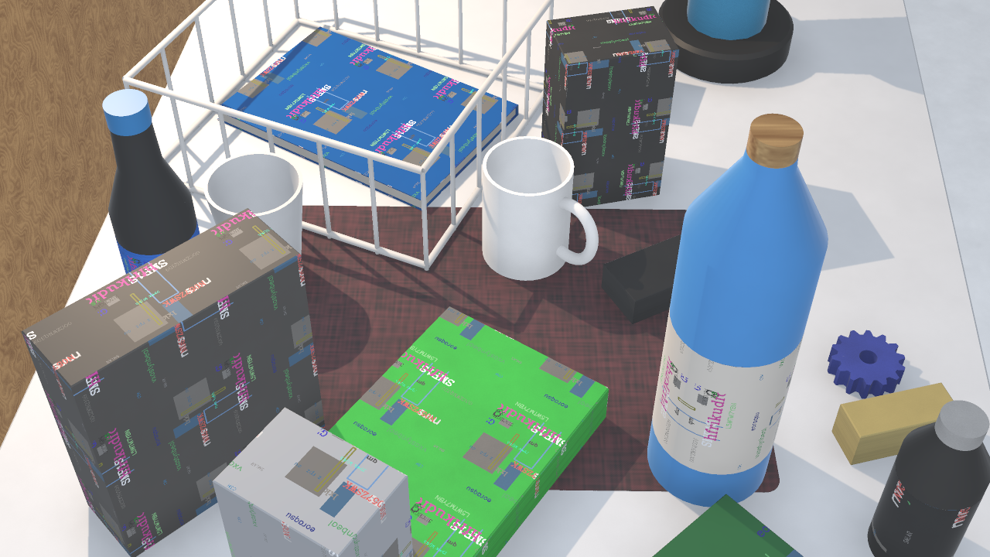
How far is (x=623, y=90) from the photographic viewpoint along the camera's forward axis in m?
1.05

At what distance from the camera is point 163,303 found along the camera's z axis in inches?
31.18

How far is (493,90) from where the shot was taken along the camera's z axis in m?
1.25

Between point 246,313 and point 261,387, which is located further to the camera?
point 261,387

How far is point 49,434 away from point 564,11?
0.69 meters

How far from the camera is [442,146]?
3.342 ft

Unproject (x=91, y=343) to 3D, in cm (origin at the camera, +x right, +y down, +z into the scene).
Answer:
(-24.4, 3.9, 76.9)

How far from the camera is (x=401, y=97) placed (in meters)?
1.22

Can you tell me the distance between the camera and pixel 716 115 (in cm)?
122.9

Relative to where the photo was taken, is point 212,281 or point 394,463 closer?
point 212,281

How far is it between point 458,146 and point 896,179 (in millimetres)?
403

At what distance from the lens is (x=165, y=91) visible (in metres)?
1.06

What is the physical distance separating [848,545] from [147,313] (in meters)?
0.50

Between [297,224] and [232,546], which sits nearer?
[232,546]

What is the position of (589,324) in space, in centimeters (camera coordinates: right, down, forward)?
(7.7, 3.8, 103.6)

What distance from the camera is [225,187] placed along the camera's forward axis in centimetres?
102.8

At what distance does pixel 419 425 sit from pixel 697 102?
0.50 meters
